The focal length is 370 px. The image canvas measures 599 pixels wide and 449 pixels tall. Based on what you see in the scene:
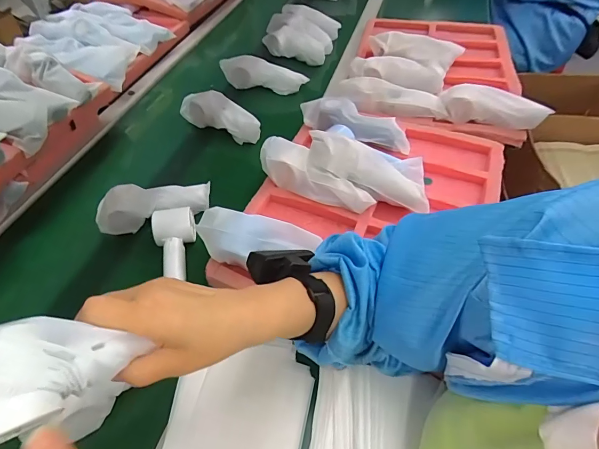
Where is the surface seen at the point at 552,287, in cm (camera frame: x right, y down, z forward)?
(12.8, 3.2, 20.3)

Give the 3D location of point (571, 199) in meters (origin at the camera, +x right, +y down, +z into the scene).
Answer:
(0.150, -0.014, 0.222)

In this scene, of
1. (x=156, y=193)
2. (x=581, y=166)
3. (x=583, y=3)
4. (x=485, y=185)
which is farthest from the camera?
(x=583, y=3)

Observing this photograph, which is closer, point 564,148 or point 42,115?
point 42,115

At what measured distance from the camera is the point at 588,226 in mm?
208

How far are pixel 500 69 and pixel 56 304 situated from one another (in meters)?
0.95

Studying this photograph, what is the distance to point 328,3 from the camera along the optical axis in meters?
1.18

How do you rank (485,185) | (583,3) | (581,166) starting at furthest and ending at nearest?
1. (583,3)
2. (581,166)
3. (485,185)

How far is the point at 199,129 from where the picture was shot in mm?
742

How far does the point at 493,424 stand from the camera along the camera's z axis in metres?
0.25

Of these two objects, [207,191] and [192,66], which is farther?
[192,66]

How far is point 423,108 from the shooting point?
2.324 ft

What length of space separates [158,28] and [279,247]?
734 mm

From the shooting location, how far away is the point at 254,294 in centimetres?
31.1

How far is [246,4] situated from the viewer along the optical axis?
1.18m

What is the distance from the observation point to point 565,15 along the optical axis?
126.3 cm

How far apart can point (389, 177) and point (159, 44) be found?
706 mm

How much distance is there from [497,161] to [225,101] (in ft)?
1.58

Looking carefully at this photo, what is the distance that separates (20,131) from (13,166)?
55mm

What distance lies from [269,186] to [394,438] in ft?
1.19

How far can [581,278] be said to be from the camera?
0.19 meters

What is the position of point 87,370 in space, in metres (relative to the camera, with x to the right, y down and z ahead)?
(-0.137, 0.094, 0.222)
